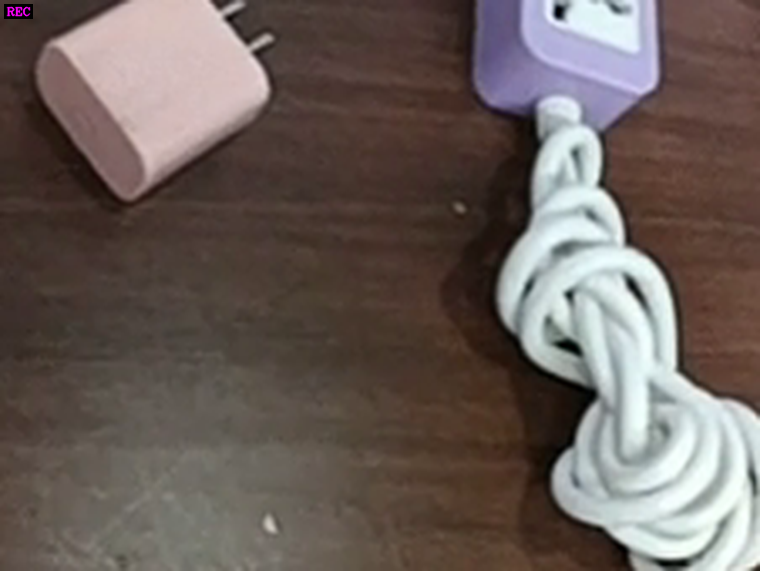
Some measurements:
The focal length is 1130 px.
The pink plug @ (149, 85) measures 5.0 centimetres across.
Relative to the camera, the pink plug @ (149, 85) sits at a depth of 25.9 centimetres.
